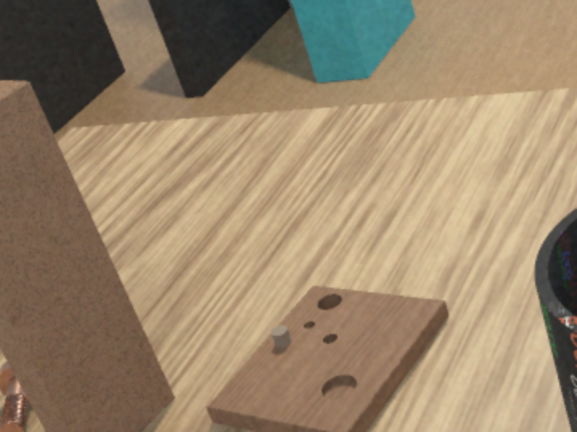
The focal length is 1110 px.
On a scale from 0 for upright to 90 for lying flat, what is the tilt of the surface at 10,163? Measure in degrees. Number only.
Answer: 0
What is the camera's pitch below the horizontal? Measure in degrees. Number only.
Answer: 28
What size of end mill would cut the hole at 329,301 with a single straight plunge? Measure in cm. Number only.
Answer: 1.4
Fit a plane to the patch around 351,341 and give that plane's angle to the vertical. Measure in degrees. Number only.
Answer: 90
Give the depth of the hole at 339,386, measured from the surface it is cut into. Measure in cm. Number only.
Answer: 0.4
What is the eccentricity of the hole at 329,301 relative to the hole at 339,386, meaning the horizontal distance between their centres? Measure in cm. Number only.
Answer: 7.2
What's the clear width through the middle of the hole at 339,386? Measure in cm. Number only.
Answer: 1.7
